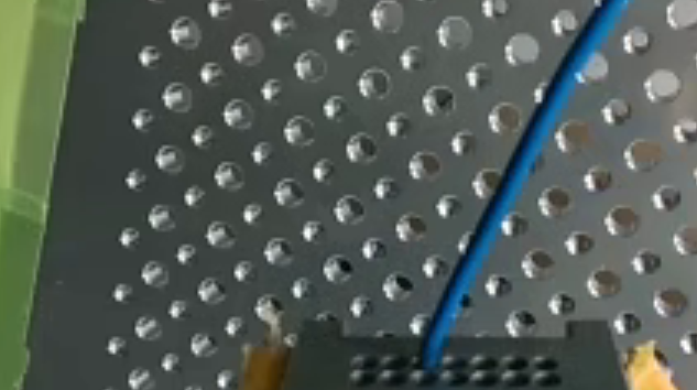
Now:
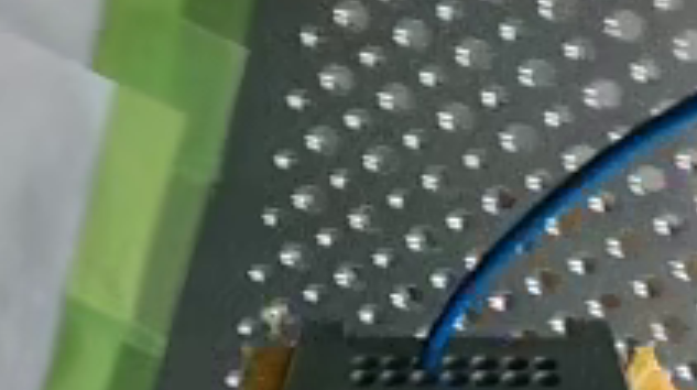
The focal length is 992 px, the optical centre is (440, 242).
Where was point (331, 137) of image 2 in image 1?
out of view
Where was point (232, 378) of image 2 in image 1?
[125, 239]
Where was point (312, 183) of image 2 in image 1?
[187, 17]
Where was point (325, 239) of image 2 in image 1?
[206, 78]
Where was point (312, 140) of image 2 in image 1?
out of view
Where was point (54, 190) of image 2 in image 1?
out of view
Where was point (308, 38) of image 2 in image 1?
out of view
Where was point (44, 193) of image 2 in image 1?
out of view
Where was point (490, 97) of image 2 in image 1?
out of view
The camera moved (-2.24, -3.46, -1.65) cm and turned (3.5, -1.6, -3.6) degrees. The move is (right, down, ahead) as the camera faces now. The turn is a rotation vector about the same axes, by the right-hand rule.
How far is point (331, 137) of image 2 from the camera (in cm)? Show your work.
Same point in image 1: out of view, so can't triangulate
Depth by eye ~ 31.4 cm
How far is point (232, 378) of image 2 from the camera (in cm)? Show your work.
Same point in image 1: (125, 239)
Lens distortion: small
With the camera's turn undone = (125, 239) rotated by (-3.5, 1.6, 3.6) degrees = (154, 281)
Parallax in y = 281 - 378 = -97 px
Pixels from centre = 281 - 242 = 39 px
Depth = (focal length * move down - pixels from centre * move ahead) / parallax = (992 * (-3.46) - 39 * (-1.65)) / (-97) = (-3432.32 - (-64.35)) / (-97) = -3367.97 / (-97) = 34.7 cm
